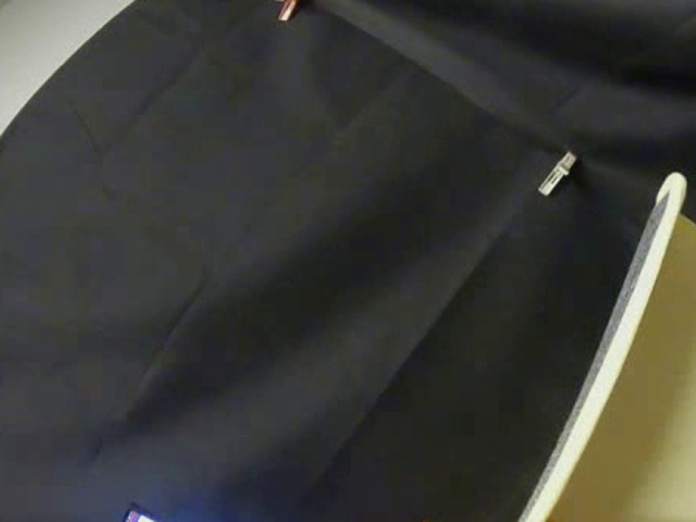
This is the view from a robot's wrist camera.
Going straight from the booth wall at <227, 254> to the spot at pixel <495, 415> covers 0.590 m.
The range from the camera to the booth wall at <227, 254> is 0.914 m.
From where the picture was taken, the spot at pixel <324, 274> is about 0.903 m away.
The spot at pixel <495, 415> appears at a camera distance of 0.845 m.
